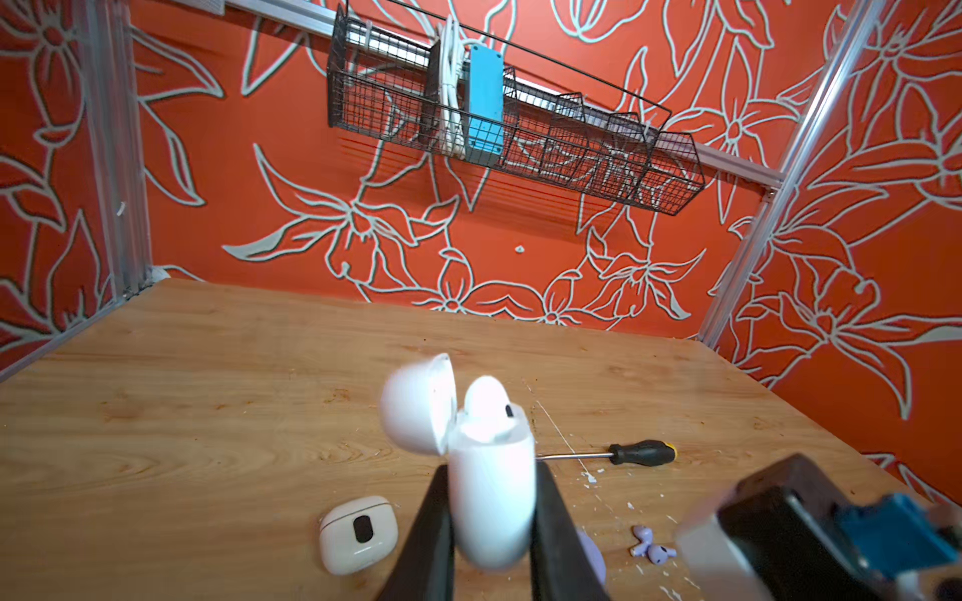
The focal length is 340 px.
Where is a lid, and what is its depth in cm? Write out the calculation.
Pixel: (419, 397)
Endpoints: (380, 404), (456, 404)
Size in pixels = 456 - 380 = 76 px
Actual size ~ 2.0 cm
Distance = focal length * actual size / size in pixels = 340 * 2.0 / 76 = 8.9 cm
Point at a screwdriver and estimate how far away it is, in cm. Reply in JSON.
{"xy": [649, 454], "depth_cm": 40.4}
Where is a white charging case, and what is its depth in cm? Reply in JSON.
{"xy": [358, 527], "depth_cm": 24.9}
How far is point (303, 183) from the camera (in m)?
0.55
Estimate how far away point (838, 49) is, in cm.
69.8
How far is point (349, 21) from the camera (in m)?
0.46
